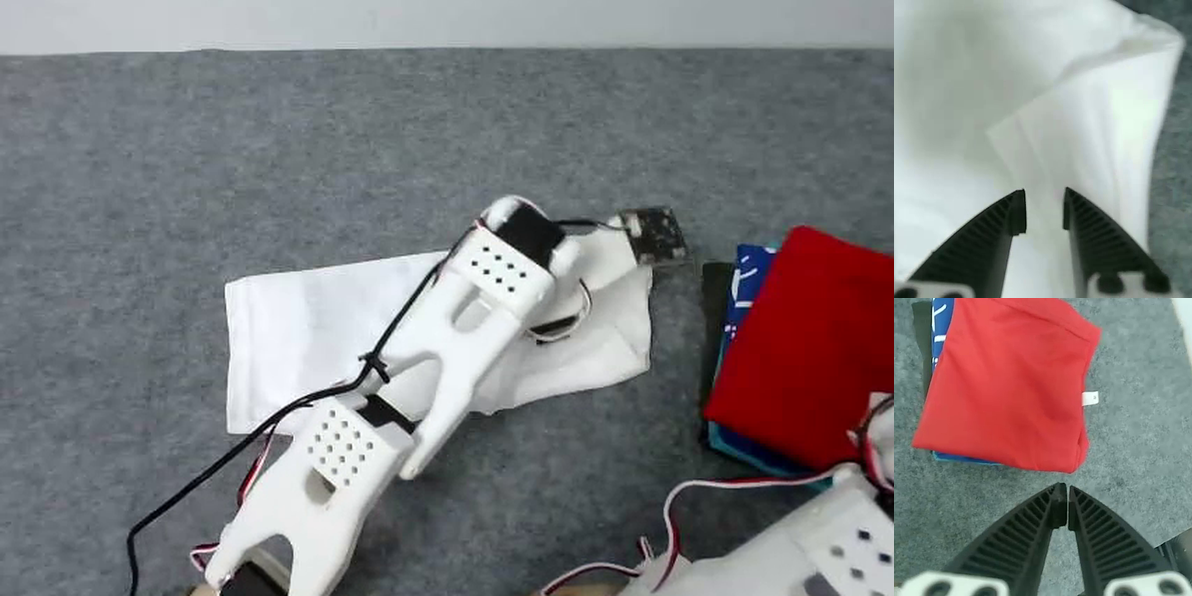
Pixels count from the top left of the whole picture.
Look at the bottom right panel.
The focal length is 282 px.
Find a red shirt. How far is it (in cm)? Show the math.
Pixel: (1004, 382)
Edges: (932, 368), (1083, 388)
Size in the image = √((1083 − 932)² + (388 − 368)²) = 152 px
Physical size ≈ 13.9 cm
Distance = focal length × physical size / size in the image = 282 × 13.9 / 152 = 25.8 cm
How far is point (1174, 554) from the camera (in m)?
1.217
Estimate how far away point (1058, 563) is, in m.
0.329
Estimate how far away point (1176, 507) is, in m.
0.422
